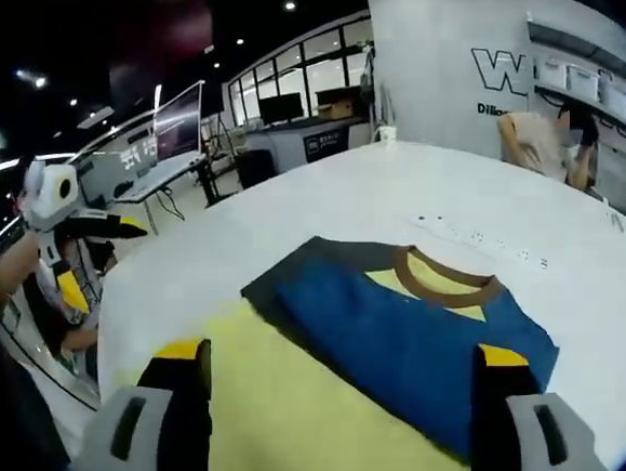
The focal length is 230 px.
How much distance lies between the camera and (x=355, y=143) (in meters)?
2.288

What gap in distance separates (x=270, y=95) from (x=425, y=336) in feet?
17.927

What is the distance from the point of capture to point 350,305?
229 mm

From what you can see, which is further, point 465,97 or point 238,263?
point 465,97

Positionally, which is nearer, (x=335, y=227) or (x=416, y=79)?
(x=335, y=227)

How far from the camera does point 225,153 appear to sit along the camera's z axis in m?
4.180

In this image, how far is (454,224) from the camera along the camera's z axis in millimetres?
332

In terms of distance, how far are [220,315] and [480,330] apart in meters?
0.296

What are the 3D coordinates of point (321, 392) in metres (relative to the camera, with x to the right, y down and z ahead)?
(0.004, 0.132, 0.160)

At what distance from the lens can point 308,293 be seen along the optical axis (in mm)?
251

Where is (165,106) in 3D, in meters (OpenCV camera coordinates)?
(-0.568, -0.484, 0.630)

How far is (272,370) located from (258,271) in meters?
0.160

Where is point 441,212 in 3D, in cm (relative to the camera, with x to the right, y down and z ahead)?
(23.3, -4.3, 36.8)

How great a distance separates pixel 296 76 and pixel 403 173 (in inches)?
171.92

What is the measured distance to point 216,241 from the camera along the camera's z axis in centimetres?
42.1

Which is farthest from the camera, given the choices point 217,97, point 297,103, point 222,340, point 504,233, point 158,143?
point 297,103

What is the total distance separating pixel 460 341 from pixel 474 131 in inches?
96.71

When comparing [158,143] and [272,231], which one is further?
[158,143]

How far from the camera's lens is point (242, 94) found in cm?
503.5

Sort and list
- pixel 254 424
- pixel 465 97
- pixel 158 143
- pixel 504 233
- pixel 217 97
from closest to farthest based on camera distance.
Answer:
pixel 254 424
pixel 504 233
pixel 158 143
pixel 465 97
pixel 217 97

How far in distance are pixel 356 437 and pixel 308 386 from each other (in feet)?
0.207

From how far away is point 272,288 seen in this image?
266 millimetres

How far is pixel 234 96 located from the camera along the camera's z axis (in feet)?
16.956
